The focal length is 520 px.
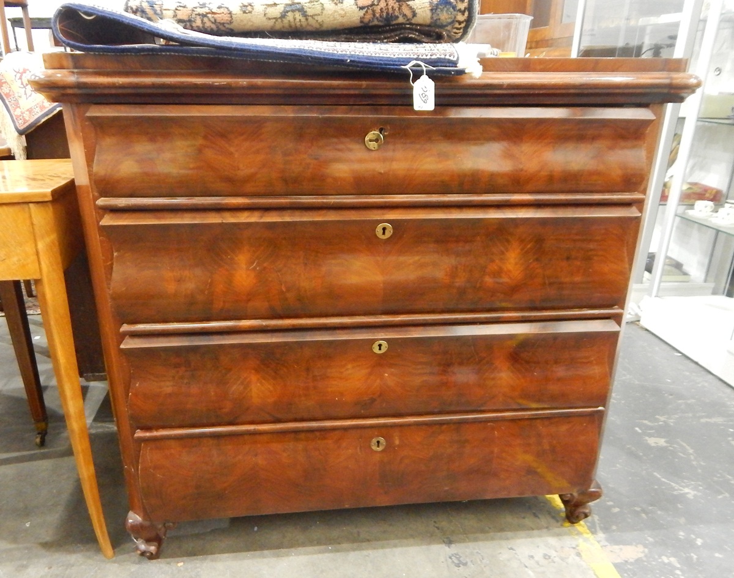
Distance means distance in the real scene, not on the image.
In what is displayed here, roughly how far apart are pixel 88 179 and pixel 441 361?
26.9 inches

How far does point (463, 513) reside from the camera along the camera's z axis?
4.02 feet

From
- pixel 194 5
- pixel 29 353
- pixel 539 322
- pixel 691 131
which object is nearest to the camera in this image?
pixel 194 5

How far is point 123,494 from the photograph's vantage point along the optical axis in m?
1.27

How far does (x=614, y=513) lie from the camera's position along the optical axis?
1.23 meters

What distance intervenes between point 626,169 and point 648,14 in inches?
72.3

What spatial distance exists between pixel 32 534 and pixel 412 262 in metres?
1.03

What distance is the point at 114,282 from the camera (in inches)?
34.1

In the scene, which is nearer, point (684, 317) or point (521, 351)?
point (521, 351)

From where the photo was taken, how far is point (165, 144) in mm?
808

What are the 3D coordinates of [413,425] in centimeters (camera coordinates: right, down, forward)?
(9, 27, 105)

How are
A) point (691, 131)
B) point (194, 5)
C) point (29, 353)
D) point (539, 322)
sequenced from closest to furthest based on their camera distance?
point (194, 5)
point (539, 322)
point (29, 353)
point (691, 131)

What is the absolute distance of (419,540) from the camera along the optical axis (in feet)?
3.77

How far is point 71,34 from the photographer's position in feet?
2.52

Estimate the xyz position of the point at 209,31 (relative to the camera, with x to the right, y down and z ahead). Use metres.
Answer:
(-0.25, -0.40, 0.82)

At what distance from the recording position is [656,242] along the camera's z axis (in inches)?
95.9

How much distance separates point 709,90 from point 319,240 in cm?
193

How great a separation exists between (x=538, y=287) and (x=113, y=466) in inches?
45.4

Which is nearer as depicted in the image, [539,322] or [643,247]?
[539,322]

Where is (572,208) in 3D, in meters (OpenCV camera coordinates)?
(0.37, -0.14, 0.93)

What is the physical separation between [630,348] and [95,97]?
6.42ft

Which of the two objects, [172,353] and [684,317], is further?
[684,317]

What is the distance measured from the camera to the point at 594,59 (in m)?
0.88
